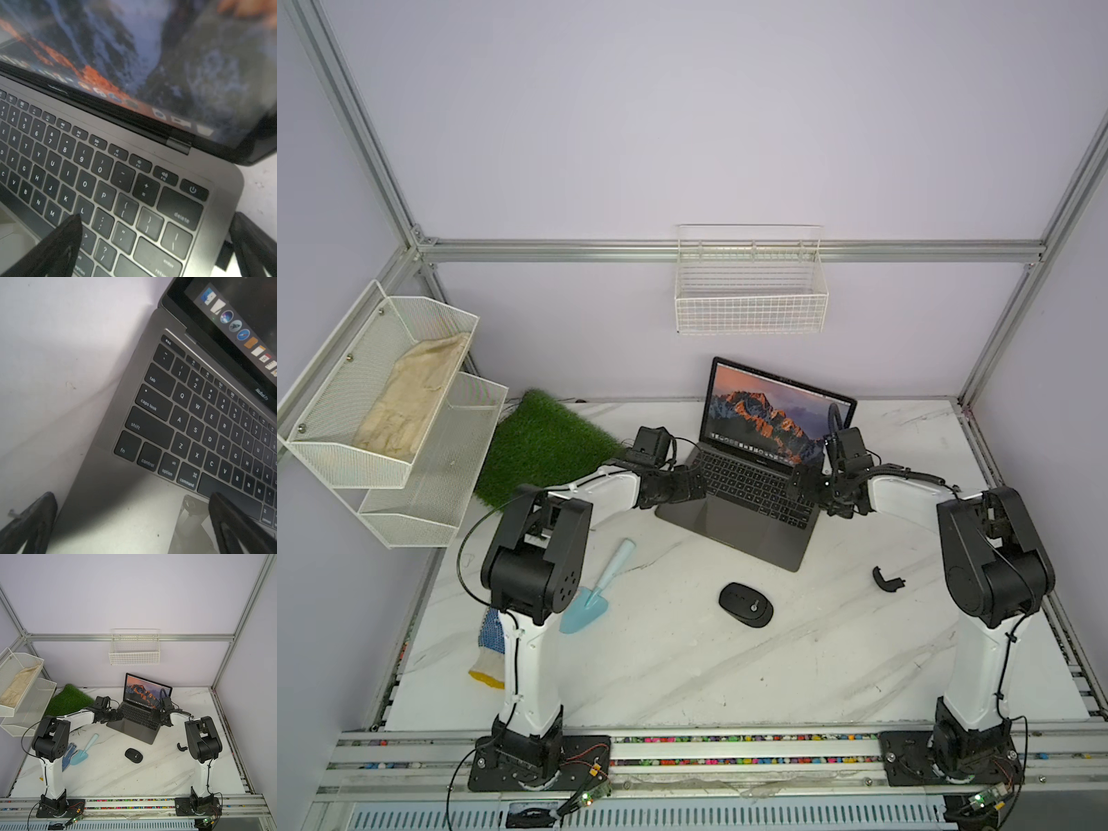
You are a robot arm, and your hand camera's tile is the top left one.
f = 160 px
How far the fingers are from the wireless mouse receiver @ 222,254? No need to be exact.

0.05 m.

